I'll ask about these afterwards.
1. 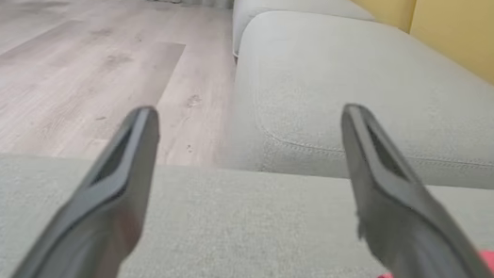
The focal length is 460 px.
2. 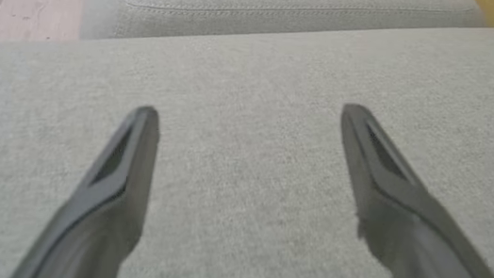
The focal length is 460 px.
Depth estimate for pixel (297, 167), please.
0.22m
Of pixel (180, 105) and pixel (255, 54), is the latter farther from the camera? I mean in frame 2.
yes
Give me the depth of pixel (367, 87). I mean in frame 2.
0.29m
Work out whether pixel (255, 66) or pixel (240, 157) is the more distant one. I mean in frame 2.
pixel (255, 66)
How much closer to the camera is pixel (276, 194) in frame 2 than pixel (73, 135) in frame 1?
1.09m
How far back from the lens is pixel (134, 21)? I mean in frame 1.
2.69m
